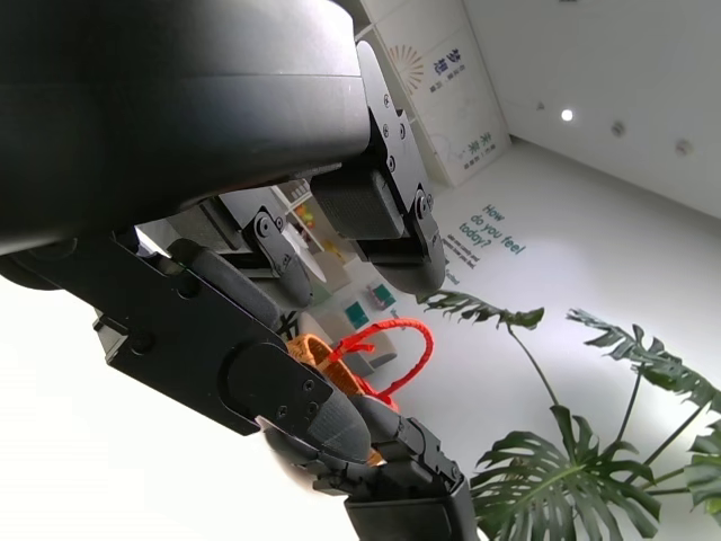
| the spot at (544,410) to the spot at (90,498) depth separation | 2.31 metres |
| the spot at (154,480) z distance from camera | 0.31 metres |
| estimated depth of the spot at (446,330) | 3.27 metres |
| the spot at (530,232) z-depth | 3.42 metres |
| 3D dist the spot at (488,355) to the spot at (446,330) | 0.39 metres |
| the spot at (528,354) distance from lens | 2.79 metres |
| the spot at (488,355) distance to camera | 2.98 metres |
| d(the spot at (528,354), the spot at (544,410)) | 0.36 metres |
